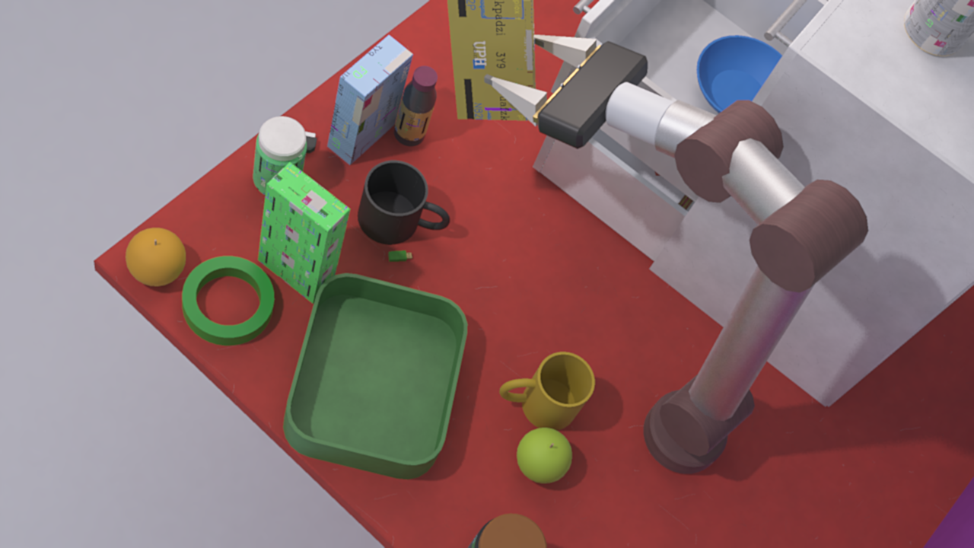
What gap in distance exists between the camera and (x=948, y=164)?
131.6 cm

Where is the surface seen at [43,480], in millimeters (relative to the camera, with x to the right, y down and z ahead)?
(-734, 342, 2237)

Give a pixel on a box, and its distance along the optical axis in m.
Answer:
[369,99], 1.620 m

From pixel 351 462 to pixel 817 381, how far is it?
0.595m

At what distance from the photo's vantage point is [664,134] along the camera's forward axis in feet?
4.530

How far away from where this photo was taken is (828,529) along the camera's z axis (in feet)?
5.402

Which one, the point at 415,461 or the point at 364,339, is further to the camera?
the point at 364,339

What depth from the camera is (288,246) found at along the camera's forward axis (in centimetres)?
156.8

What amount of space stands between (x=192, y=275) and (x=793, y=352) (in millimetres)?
741

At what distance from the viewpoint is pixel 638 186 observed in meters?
1.672

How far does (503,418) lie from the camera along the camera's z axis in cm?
162.5

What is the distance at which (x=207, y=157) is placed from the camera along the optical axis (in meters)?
2.568

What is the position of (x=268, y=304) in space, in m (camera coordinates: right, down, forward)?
(-0.260, 0.036, 1.603)

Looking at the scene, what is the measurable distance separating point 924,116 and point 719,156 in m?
0.209

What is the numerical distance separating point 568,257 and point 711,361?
32.9cm

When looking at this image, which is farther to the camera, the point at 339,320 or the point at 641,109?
the point at 339,320

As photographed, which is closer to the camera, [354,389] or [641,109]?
[641,109]

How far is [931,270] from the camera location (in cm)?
143.1
